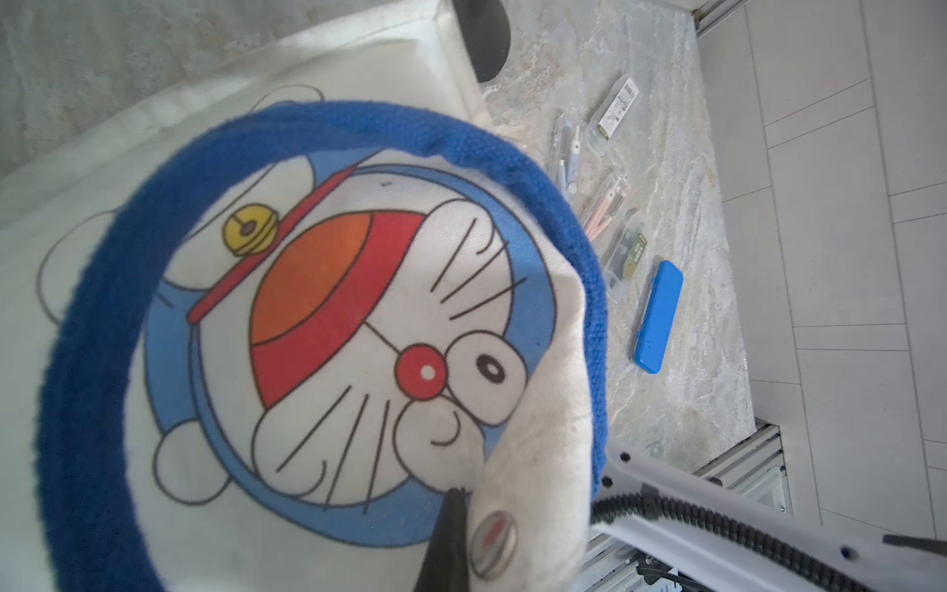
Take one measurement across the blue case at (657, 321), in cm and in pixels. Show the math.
Actual size ≈ 15.7 cm
Endpoints: (645, 370), (672, 263)
Apparent size = √((672 - 645)² + (370 - 263)²) = 110 px
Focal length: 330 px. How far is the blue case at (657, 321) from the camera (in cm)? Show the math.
Distance from the camera = focal length × actual size / apparent size = 330 × 15.7 / 110 = 47.1 cm
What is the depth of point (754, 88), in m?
0.555
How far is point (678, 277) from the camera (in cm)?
49.7
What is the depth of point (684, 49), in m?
0.561
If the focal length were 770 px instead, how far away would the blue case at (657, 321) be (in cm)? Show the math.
Distance from the camera = focal length × actual size / apparent size = 770 × 15.7 / 110 = 109.9 cm
